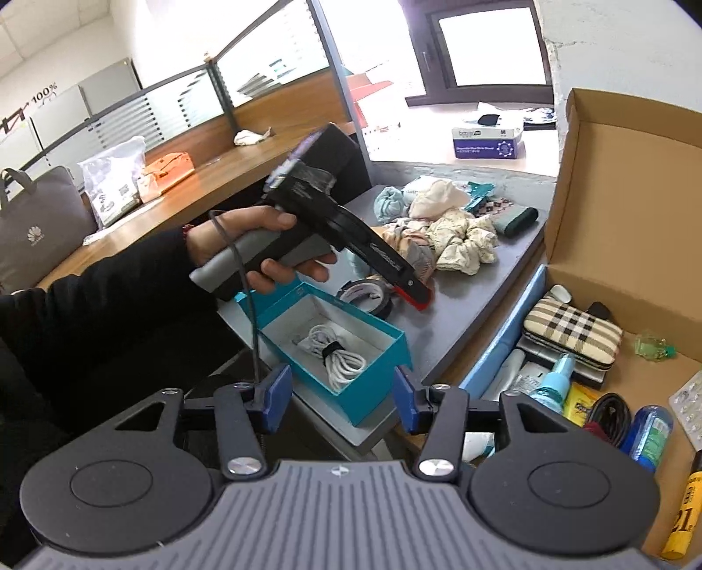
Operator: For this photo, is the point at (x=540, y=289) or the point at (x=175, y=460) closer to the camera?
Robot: The point at (x=175, y=460).
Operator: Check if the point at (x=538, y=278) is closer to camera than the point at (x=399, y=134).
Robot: Yes.
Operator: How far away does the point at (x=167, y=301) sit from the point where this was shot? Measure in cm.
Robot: 30.1cm.
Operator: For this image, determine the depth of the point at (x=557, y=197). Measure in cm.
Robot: 29.5cm.
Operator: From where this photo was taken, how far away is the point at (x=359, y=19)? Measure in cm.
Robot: 130.9cm.
